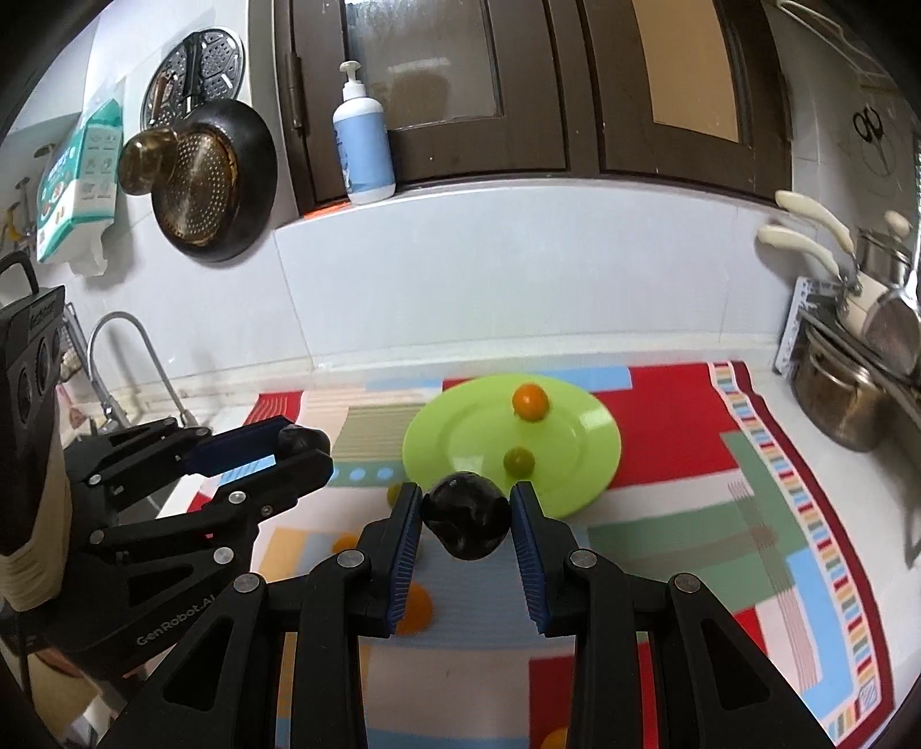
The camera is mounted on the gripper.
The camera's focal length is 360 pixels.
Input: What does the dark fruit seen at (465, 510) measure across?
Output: Around 2.7 cm
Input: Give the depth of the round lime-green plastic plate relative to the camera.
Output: Around 39.1 cm
